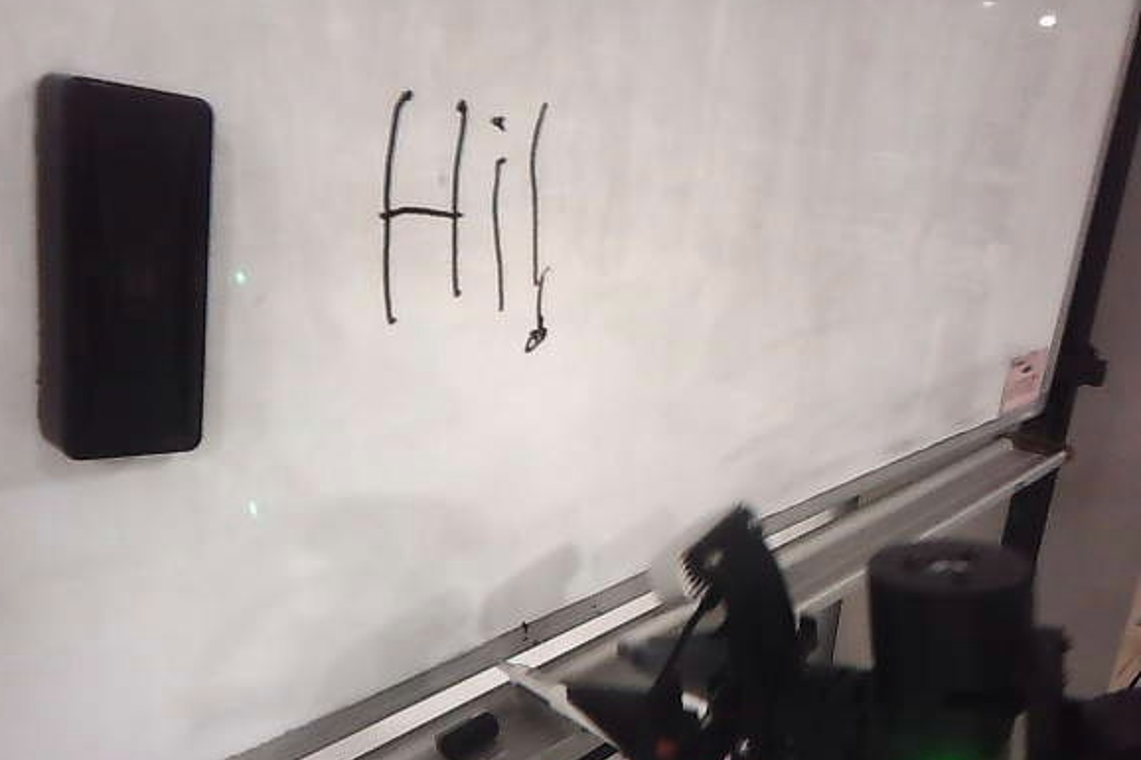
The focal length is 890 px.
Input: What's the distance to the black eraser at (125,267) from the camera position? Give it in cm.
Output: Its depth is about 30.4 centimetres.
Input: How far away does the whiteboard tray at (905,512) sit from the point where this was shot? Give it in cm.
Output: About 81.2 centimetres.
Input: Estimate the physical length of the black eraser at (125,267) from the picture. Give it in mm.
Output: 125 millimetres or so.
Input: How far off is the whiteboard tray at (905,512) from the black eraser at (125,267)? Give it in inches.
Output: Roughly 27.8 inches in a straight line.
